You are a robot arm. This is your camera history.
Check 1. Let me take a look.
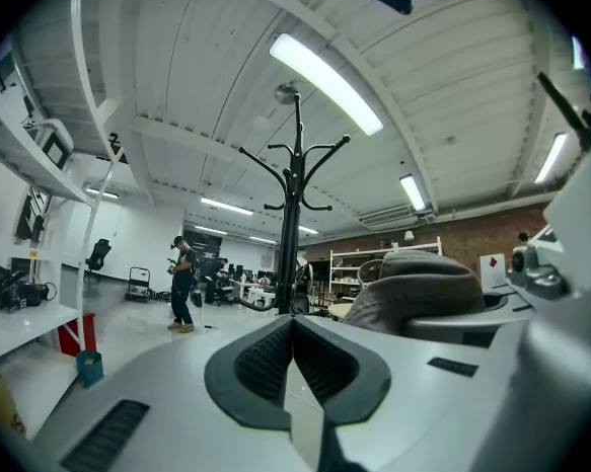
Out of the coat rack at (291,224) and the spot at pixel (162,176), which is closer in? the coat rack at (291,224)
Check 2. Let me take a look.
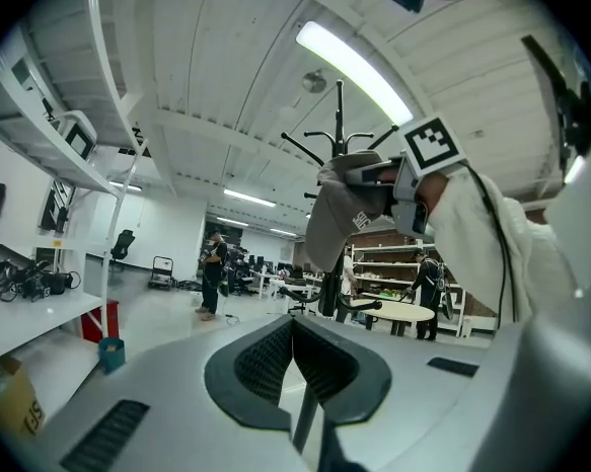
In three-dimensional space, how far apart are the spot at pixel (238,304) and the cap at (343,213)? 382 cm
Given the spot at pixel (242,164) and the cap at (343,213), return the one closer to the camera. the cap at (343,213)
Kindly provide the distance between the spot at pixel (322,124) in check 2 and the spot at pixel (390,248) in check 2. 310 cm
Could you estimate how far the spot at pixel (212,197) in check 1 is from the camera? 354 cm
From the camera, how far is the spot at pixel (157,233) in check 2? 349 cm
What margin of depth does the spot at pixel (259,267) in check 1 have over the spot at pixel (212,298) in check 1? 114 cm
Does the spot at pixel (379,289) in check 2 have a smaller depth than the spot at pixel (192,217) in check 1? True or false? true
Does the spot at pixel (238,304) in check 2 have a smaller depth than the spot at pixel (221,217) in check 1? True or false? true
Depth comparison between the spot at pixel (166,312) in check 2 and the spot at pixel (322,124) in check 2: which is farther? the spot at pixel (166,312) in check 2
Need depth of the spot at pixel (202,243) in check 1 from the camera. 453 cm
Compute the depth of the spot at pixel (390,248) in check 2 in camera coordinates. 342 cm
